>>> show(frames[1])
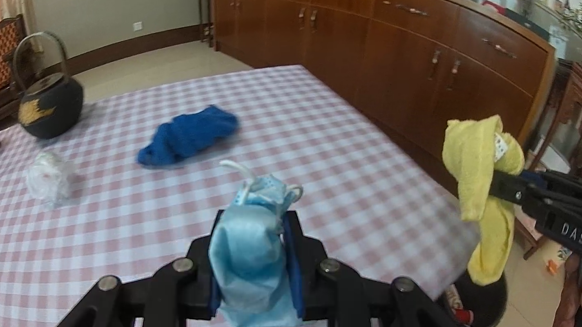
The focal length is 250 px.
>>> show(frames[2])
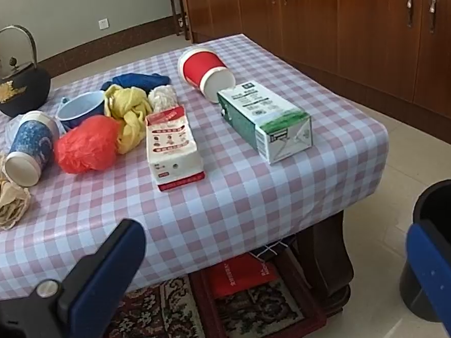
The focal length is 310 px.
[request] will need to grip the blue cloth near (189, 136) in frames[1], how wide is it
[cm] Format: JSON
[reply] {"value_cm": 5.3}
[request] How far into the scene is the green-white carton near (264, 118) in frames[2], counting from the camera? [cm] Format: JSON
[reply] {"value_cm": 31.6}
